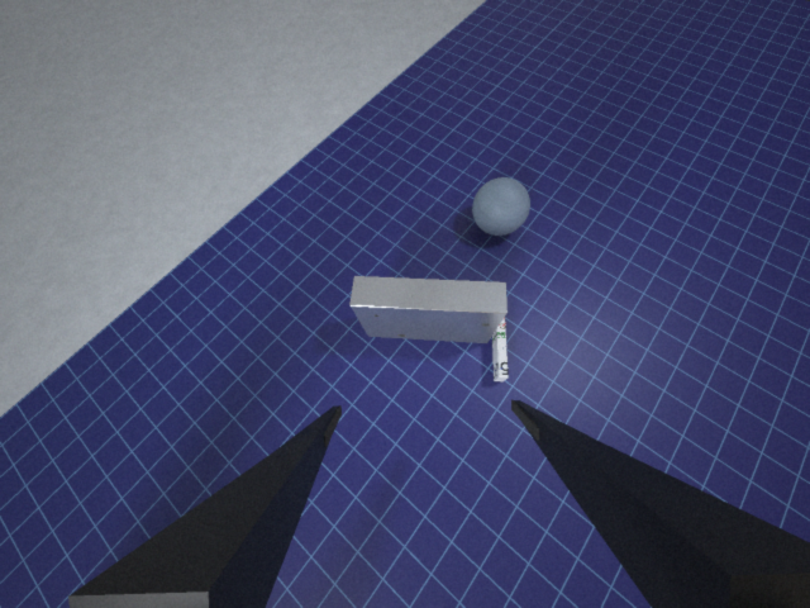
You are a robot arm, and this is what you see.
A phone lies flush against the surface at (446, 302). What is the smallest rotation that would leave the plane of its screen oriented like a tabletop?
0°
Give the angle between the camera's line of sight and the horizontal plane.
67°
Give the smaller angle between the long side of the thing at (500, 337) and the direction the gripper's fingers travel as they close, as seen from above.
84°
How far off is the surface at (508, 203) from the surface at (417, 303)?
14.4cm
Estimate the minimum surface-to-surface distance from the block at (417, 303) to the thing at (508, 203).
8.5cm
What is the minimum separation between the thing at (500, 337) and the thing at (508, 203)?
8.8cm
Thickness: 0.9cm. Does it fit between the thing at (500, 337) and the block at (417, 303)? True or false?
False
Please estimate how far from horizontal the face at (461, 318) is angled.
90°
